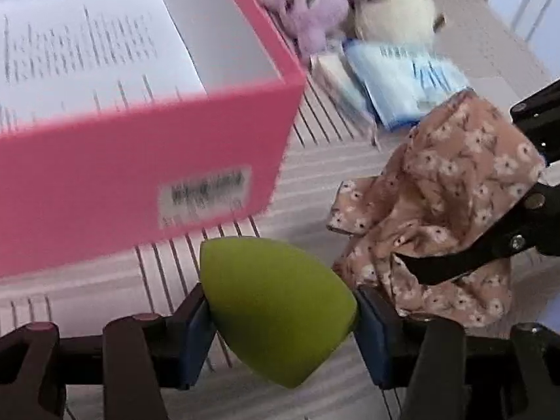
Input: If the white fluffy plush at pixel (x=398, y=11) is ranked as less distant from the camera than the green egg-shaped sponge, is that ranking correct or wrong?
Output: wrong
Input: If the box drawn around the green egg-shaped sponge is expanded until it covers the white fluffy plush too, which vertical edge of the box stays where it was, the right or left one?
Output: left
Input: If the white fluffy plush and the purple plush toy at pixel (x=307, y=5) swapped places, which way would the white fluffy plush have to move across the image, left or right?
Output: left
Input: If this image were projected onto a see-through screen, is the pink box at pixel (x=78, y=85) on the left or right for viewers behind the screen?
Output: right
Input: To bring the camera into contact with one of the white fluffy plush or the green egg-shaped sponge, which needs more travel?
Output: the white fluffy plush
